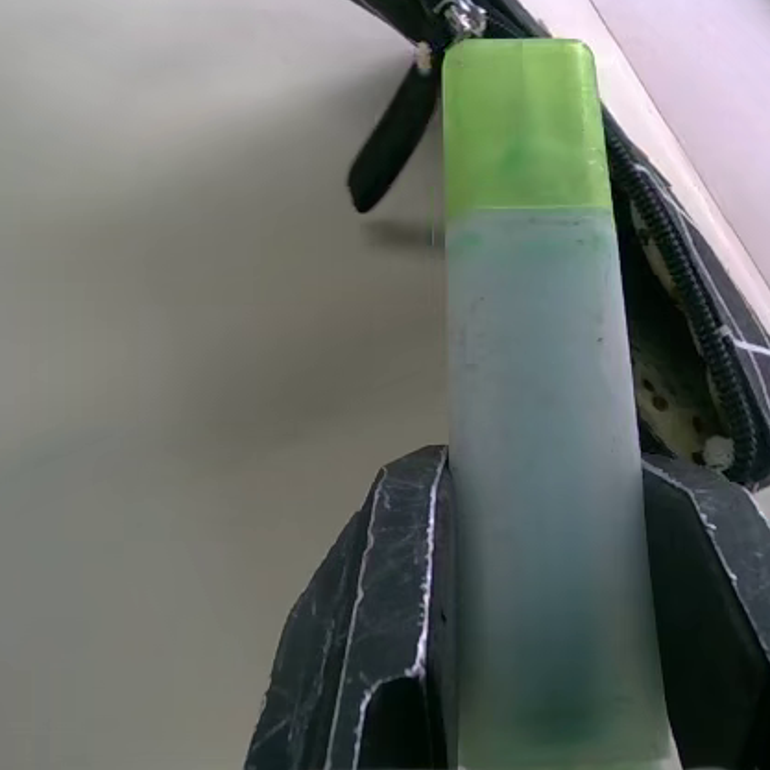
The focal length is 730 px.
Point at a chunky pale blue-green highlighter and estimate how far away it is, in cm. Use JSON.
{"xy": [560, 674], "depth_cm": 7.8}
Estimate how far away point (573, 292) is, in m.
0.091
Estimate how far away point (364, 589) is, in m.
0.063
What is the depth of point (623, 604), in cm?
8.0
